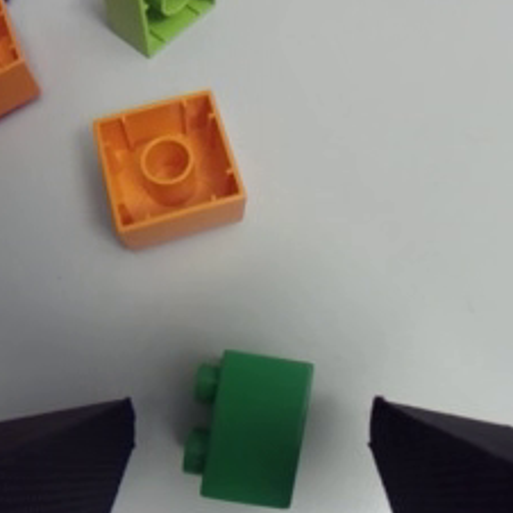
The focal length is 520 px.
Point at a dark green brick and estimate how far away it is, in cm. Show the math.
Position in the image: (253, 430)
Endpoints: (206, 421), (302, 437)
Size in pixels = sqrt((302 - 206)^2 + (437 - 421)^2) = 97 px
Actual size ≈ 2.0 cm
Depth = focal length * actual size / size in pixels = 520 * 2.0 / 97 = 10.7 cm
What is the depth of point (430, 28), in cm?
16.4
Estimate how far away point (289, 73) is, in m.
0.15
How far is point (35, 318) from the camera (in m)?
0.13
